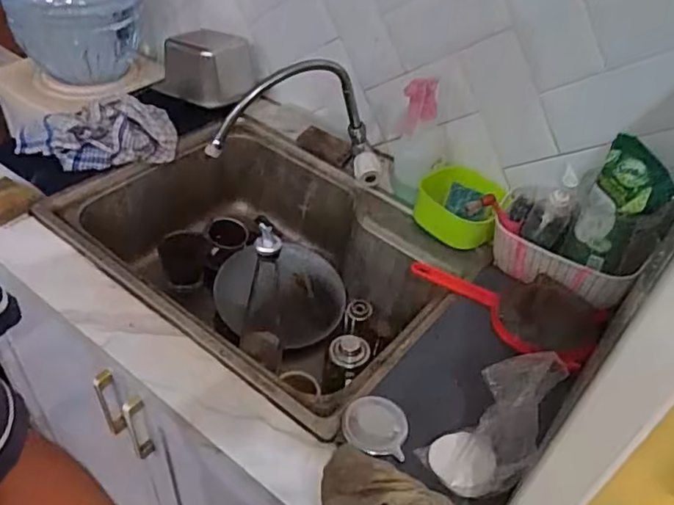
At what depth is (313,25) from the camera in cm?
101.9

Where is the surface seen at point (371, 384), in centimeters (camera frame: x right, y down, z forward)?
(4.3, 16.3, 71.7)

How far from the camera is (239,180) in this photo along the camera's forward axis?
1110 mm

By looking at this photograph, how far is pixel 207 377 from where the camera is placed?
2.264 feet

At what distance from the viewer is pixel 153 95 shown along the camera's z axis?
3.640ft

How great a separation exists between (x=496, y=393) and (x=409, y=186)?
47.2cm

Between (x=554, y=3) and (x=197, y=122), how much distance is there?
62.9 cm

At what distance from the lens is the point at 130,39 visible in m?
1.167

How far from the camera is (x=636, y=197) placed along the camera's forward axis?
714 mm

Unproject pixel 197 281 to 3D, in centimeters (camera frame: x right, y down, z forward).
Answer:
(-24.7, 5.2, 103.2)

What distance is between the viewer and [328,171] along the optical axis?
40.73 inches

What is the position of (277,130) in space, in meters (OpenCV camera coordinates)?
(-0.116, -0.239, 1.136)

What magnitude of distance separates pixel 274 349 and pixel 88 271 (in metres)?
0.289

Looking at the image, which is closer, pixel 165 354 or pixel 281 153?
pixel 165 354

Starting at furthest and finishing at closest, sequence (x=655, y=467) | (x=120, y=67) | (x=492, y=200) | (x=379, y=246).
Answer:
(x=120, y=67), (x=379, y=246), (x=492, y=200), (x=655, y=467)

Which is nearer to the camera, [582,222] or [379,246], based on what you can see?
[582,222]

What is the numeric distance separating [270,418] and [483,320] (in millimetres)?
320

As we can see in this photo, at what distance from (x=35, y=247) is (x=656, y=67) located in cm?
85.5

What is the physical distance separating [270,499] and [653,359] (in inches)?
16.98

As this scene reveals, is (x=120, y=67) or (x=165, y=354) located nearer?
(x=165, y=354)

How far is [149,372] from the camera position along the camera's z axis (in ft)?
2.278

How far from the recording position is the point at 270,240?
71.9cm

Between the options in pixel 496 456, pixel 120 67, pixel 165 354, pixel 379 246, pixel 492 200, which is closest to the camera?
pixel 496 456
